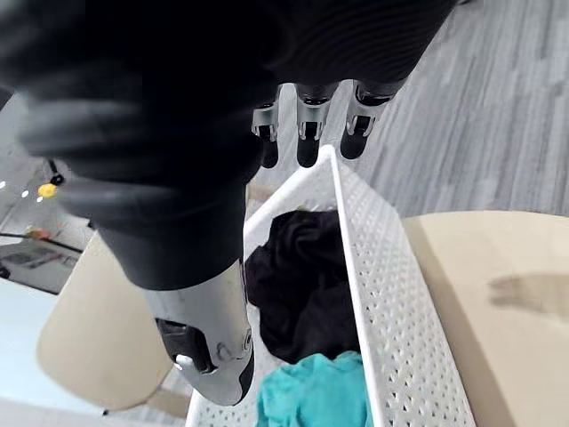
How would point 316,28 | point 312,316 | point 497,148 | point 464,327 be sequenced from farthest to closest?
point 497,148
point 312,316
point 464,327
point 316,28

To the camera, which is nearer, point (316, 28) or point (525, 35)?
point (316, 28)

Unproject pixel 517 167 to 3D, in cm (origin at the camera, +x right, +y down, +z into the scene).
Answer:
(62.0, -14.2, 69.1)

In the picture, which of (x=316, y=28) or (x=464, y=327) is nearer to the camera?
(x=316, y=28)

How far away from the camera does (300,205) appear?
0.343m

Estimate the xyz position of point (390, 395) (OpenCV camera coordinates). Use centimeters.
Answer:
(6.0, 9.2, 14.3)

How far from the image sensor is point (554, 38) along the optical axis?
75.0 centimetres

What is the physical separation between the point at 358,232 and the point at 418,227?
13.4 cm

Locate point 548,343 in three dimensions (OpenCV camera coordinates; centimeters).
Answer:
(19.3, 8.6, 18.7)

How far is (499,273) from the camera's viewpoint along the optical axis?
0.232 meters

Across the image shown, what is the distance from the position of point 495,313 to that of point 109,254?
469 millimetres

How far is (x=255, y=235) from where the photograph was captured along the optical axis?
39.4cm

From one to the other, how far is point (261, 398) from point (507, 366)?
0.244 m

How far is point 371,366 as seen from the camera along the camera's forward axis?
145mm

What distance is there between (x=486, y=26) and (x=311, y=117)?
4.138 feet

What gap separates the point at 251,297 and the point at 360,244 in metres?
0.190

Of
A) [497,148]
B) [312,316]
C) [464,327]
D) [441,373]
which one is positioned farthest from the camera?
[497,148]

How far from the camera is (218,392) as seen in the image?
81 mm

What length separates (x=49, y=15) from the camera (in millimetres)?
31

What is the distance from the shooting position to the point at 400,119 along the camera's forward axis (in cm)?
110.3

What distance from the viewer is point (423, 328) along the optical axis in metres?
0.211

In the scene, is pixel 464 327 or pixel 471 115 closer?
pixel 464 327

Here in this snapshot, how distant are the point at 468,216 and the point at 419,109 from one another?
3.104 ft
